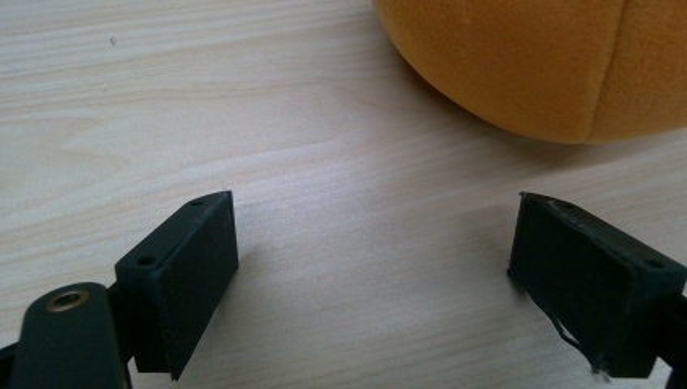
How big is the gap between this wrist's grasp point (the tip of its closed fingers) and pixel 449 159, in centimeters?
3.3

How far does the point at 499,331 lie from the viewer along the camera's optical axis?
0.308 feet

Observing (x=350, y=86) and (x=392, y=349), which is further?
(x=350, y=86)

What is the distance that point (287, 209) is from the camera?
0.111 metres

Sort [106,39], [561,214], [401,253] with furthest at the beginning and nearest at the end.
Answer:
1. [106,39]
2. [401,253]
3. [561,214]

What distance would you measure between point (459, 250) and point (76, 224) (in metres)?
0.118

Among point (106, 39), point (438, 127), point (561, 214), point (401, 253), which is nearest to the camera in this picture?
point (561, 214)

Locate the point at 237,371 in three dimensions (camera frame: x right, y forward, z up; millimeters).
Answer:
(-27, 90, -45)

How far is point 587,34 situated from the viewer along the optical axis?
78 millimetres

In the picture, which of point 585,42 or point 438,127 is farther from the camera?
point 438,127

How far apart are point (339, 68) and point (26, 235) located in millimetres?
119

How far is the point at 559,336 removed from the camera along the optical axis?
0.093 meters

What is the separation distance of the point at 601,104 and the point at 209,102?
0.408 feet

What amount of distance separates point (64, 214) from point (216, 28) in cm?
9.5

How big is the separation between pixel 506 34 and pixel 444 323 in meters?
0.075

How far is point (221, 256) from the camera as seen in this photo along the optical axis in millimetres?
82

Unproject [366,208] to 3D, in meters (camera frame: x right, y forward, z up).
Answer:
(0.007, 0.111, -0.004)

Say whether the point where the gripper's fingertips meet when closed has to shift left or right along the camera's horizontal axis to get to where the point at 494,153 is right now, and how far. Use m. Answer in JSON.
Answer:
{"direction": "right", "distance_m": 0.042}

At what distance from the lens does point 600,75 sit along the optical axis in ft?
0.271

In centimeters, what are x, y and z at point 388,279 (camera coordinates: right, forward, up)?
(1.3, 10.0, -2.4)

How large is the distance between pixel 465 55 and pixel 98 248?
4.74 inches

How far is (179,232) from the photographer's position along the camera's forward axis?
70 mm

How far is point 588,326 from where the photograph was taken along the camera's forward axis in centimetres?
6.8

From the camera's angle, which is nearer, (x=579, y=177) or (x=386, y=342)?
(x=386, y=342)

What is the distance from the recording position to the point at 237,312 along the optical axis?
0.097 meters

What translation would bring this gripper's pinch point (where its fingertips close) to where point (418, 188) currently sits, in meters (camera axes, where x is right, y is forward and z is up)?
(0.015, 0.001, 0.009)

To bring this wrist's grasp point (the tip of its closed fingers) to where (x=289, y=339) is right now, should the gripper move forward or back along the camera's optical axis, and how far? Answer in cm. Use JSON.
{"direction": "back", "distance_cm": 2.0}
